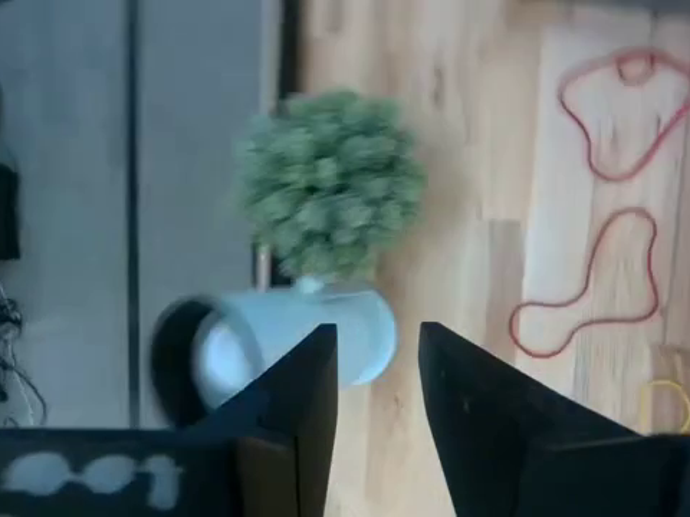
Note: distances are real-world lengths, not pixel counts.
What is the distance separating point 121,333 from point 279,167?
1954 mm

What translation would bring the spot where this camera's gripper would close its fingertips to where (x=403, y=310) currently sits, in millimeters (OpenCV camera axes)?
(45, 28, 320)

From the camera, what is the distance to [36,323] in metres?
2.32

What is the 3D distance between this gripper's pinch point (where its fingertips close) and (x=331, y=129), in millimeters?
238

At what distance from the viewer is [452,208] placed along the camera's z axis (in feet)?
1.32

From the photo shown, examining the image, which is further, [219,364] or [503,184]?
[503,184]

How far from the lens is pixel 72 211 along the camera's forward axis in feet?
6.91

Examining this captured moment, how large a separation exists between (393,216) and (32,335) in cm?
264.2

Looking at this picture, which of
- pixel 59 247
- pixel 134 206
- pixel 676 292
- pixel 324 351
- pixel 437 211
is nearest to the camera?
pixel 324 351

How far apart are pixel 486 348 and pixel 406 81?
0.24 metres

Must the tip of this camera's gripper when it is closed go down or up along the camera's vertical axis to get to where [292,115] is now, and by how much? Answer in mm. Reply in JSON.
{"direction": "up", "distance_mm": 126}

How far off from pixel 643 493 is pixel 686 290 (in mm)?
354

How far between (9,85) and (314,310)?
8.992 feet

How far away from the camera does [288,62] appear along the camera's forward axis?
0.46 m

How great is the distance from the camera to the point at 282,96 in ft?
1.52

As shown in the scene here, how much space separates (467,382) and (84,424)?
258.0 centimetres

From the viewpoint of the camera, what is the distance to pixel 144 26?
180.3 centimetres

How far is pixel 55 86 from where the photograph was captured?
2.12 meters

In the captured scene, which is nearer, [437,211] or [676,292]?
[676,292]

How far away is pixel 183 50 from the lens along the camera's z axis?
1.71 meters

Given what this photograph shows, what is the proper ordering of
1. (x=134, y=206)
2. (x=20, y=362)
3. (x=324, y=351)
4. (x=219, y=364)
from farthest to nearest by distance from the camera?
(x=20, y=362), (x=134, y=206), (x=219, y=364), (x=324, y=351)

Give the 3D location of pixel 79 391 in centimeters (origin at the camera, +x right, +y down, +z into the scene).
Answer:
(-126.6, 63.5, 218.4)

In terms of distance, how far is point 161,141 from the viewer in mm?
1793

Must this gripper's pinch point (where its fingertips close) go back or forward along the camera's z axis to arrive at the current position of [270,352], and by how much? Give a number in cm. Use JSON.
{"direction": "forward", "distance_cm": 17.1}

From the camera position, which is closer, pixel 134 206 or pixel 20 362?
pixel 134 206

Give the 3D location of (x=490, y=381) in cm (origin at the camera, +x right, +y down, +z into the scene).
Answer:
(2.4, 2.0, 7.5)

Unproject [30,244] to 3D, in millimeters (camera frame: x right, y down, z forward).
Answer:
(-1578, -68, 2302)
